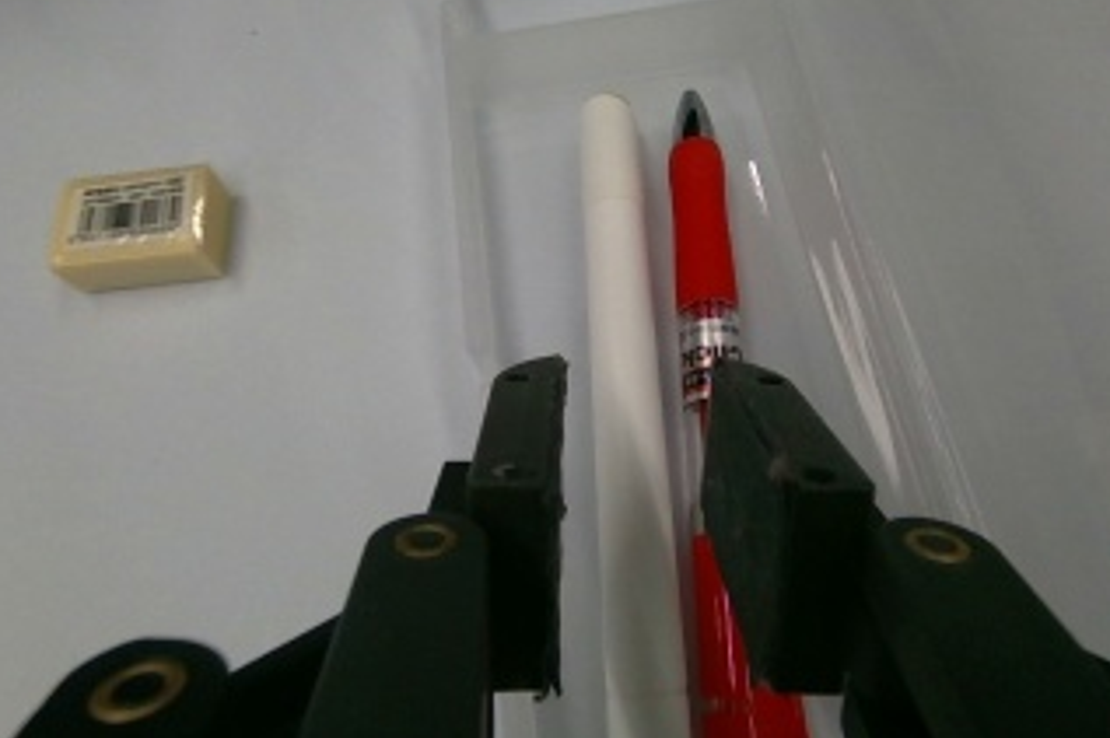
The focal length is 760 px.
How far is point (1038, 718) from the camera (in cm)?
5.0
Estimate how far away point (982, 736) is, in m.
0.049
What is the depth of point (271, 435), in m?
0.150
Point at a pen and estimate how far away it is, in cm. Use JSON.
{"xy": [705, 243], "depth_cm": 14.5}
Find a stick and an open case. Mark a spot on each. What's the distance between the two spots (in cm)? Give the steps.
Stick: at (614, 274), depth: about 14.5 cm
Open case: at (870, 365), depth: about 14.5 cm
Gap across the image: about 5.2 cm
Depth gap = 14.5 - 14.5 = 0.0 cm
Straight-line distance = sqrt(gap across the image^2 + depth gap^2) = sqrt(5.2^2 + 0.0^2) = 5.2 cm
